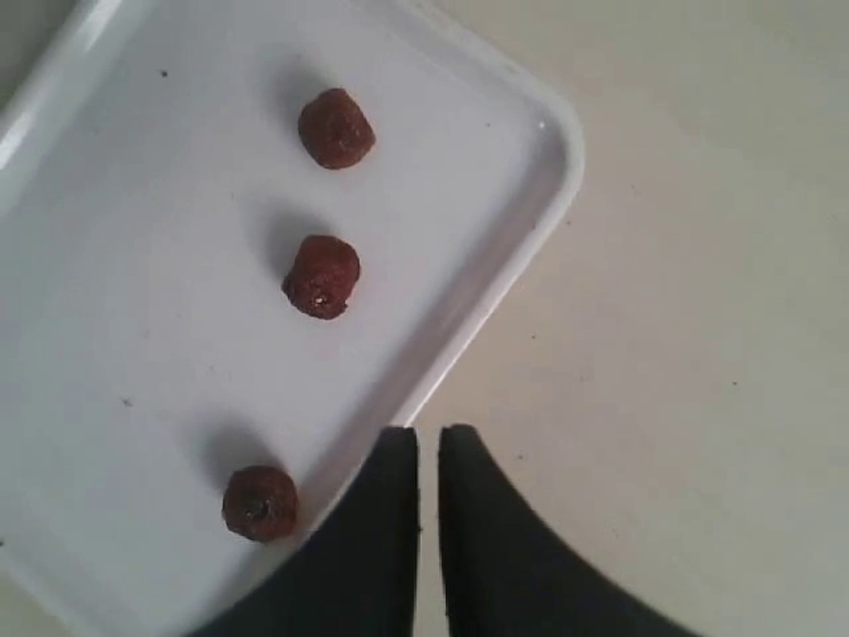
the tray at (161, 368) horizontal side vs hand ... left
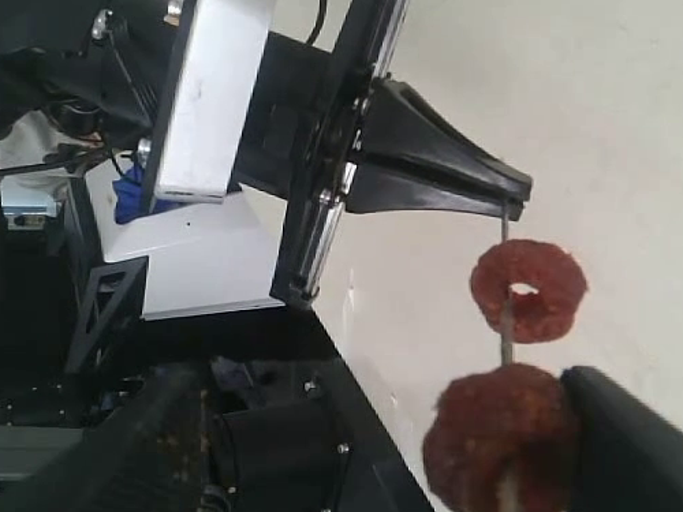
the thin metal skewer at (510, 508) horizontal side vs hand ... right
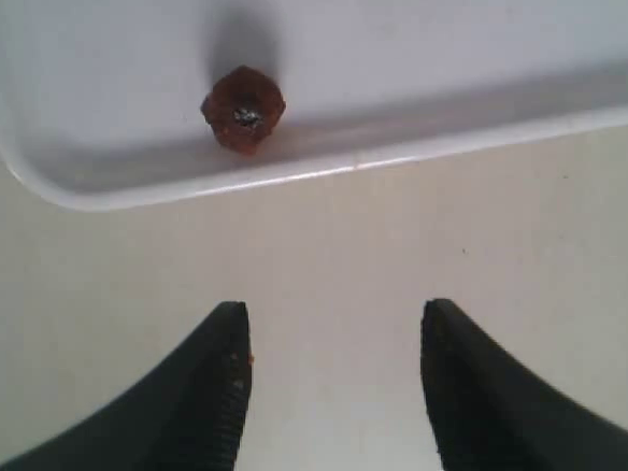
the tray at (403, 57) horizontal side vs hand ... right
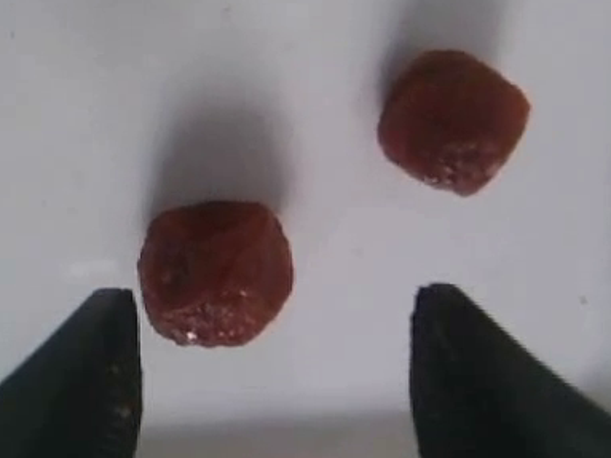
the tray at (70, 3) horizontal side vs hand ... left
